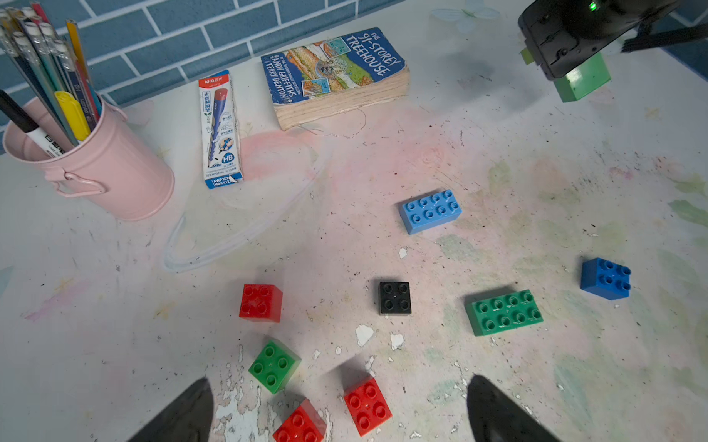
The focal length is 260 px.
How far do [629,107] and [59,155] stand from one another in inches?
29.16

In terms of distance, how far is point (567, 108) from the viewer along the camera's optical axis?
1.331 feet

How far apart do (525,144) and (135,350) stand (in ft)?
1.792

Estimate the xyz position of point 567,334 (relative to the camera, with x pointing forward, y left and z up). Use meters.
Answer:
(0.283, -0.225, -0.113)

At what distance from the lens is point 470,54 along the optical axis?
17.77 inches

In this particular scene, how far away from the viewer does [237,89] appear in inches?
16.56

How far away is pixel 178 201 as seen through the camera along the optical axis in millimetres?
340

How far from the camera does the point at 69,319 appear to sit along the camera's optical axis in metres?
0.282

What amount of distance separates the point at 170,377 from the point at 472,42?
62.2 cm

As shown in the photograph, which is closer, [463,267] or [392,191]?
[463,267]

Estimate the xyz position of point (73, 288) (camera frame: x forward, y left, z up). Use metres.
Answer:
(0.295, 0.344, -0.077)

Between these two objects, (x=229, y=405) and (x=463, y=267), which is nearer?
(x=229, y=405)

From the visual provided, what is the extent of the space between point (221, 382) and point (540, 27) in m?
0.430

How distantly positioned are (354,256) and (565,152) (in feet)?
1.051

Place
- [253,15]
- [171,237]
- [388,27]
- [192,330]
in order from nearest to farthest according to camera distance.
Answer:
1. [192,330]
2. [171,237]
3. [253,15]
4. [388,27]

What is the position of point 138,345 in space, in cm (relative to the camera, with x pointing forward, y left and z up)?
(27.2, 24.2, -13.0)

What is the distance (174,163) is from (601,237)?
56.4 centimetres

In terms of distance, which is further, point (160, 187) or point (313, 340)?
point (160, 187)

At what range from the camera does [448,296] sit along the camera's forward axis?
0.295 m

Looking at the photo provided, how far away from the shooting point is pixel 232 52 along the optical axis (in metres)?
0.463

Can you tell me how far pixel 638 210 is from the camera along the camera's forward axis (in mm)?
342

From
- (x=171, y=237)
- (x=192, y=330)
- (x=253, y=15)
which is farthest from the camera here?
(x=253, y=15)

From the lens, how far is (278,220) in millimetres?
330
